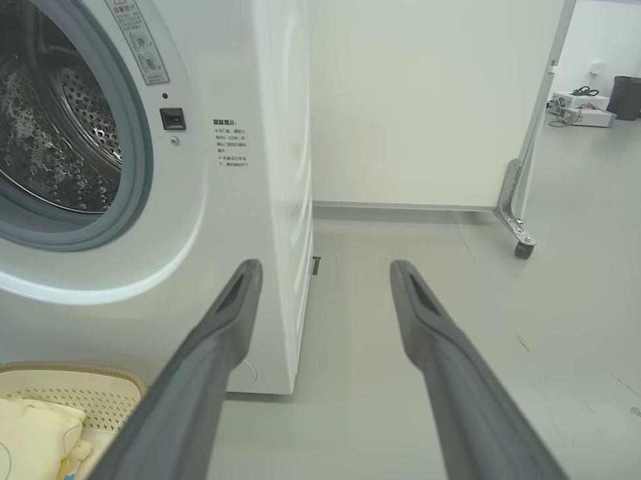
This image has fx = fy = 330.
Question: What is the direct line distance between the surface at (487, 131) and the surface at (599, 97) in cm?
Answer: 228.2 centimeters

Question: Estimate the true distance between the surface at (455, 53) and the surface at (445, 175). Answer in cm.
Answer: 30.6 centimeters

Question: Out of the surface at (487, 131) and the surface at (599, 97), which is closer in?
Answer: the surface at (487, 131)

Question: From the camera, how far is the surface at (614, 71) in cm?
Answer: 252.1 centimeters

